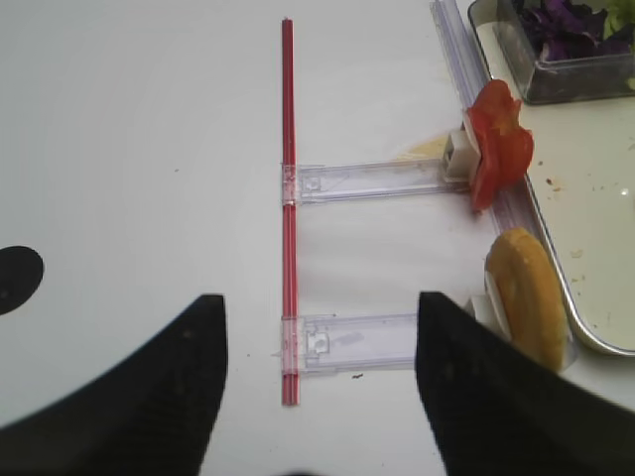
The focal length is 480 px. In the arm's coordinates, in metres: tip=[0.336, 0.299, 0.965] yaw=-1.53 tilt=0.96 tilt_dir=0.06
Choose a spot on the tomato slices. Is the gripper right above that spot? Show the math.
Tomato slices: pixel (501, 144)
Going straight down, the gripper lands at: (327, 451)
Error right in the picture ≈ 0.131 m
Error up in the picture ≈ 0.196 m
Picture right, in the arm's axes = (cos(yaw), sin(yaw)) = (cos(-1.53), sin(-1.53)) = (0.041, -0.999)
Picture up, in the arm's axes = (-sin(yaw), cos(yaw)) = (0.999, 0.041)
Move = error right × picture right + error up × picture up = 0.131 × (0.041, -0.999) + 0.196 × (0.999, 0.041) = (0.201, -0.123) m
Target = tip + move = (0.336, 0.299) + (0.201, -0.123) = (0.537, 0.176) m
Distance to move = √(0.201² + (-0.123)²) = 0.236 m
Lined up (within 0.02 m)? 0.236 ≥ 0.02, so no
